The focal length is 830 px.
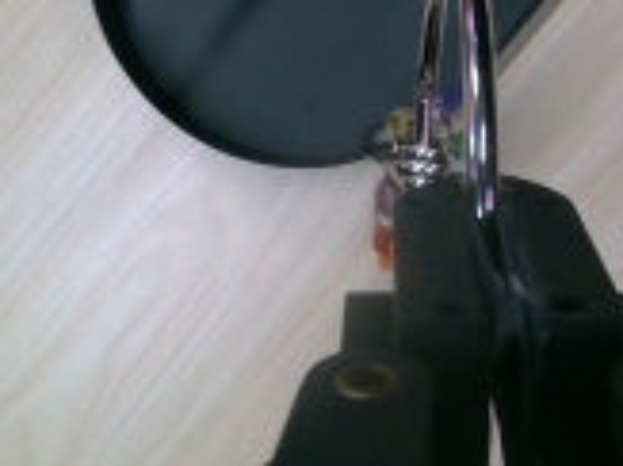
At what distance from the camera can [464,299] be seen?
0.276 ft

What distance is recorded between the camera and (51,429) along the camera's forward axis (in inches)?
14.08

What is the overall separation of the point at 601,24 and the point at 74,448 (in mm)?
273

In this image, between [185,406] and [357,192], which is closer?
[357,192]

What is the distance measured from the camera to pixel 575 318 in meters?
0.079

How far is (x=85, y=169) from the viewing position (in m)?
0.338

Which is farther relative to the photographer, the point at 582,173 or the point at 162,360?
the point at 162,360

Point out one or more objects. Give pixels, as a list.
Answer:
- ring (472, 51)

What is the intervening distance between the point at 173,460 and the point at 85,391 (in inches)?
1.80

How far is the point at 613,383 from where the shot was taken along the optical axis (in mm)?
71

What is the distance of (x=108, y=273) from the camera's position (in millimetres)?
344

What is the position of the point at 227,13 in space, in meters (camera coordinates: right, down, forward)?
(-0.031, -0.084, 0.320)

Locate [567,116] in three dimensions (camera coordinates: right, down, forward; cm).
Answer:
(10.0, -4.5, 31.3)

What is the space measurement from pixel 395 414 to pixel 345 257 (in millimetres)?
264

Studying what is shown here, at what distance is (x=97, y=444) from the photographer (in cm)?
35.7

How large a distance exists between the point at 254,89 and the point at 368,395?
0.264 meters

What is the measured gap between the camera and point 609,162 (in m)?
0.314
